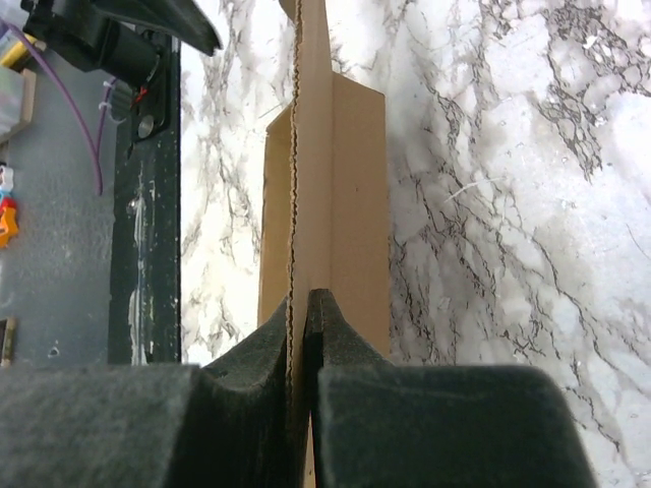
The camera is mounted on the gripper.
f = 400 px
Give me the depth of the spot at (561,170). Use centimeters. 24.8
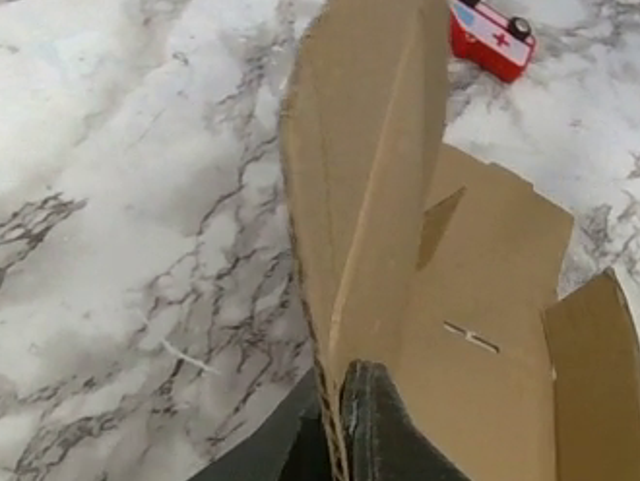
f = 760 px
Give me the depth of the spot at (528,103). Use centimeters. 48.1
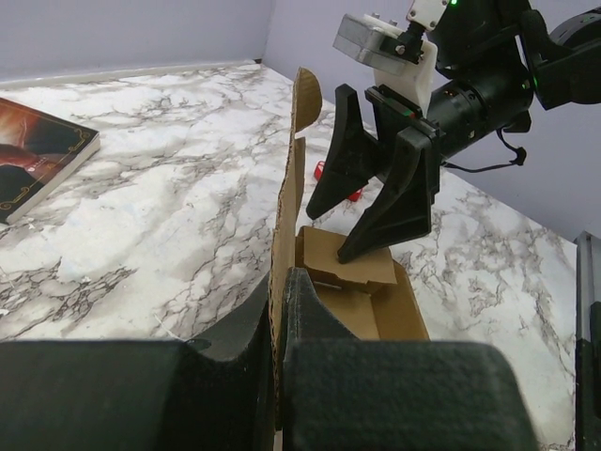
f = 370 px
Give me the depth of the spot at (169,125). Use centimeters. 49.8
